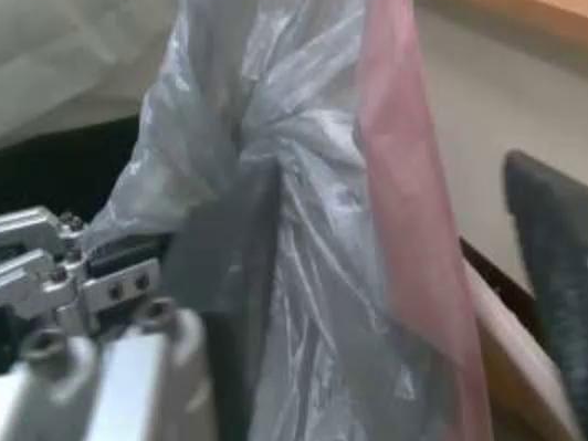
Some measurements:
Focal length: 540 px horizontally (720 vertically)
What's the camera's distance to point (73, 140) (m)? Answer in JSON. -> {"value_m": 0.371}
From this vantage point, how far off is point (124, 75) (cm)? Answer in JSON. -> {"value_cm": 36.0}
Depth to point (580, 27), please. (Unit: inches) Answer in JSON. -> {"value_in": 11.0}
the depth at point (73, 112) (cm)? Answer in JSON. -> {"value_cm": 35.8}
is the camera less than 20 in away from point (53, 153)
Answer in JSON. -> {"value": true}
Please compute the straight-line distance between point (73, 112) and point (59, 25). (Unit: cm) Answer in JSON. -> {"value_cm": 4.9}
